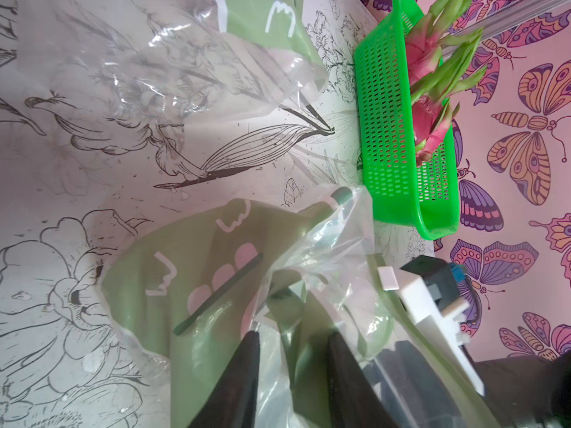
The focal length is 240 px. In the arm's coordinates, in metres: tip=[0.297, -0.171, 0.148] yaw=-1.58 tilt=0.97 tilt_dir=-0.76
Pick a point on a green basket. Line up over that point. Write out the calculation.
Green basket: pixel (414, 195)
Going straight down, the gripper lands at: (295, 345)
Offset right in the picture ≈ 0.269 m
Offset up in the picture ≈ 0.108 m
Picture right, in the arm's axes = (cos(yaw), sin(yaw)) = (cos(-1.58), sin(-1.58)) = (-0.009, -1.000)
Picture up, in the arm's axes = (-sin(yaw), cos(yaw)) = (1.000, -0.009)
Move = offset right · picture right + offset up · picture up = 0.269 · (-0.009, -1.000) + 0.108 · (1.000, -0.009) = (0.106, -0.270) m
Goal = tip + move = (0.297, -0.171) + (0.106, -0.270) = (0.403, -0.441) m
Distance to move = √(0.106² + (-0.270)²) = 0.290 m
Lined up already (within 0.02 m)? 0.290 ≥ 0.02, so no
